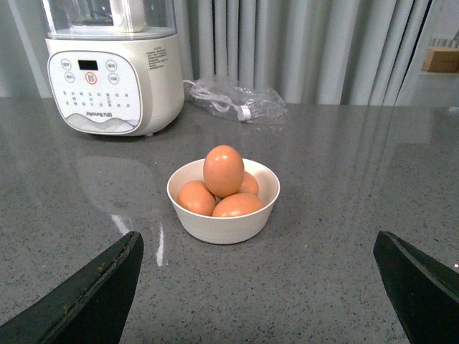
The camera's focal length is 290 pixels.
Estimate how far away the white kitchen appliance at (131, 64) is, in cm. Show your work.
True span ≈ 21.0 cm
Edge pixels: (48, 71), (179, 61)
Span in the image = √((179 - 48)² + (71 - 61)²) = 131 px
Depth = focal length · true span / span in the image = 290 · 21.0 / 131 = 46.5 cm
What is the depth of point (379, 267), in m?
0.098
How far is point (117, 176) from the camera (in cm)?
40.0
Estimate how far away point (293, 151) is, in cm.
47.7
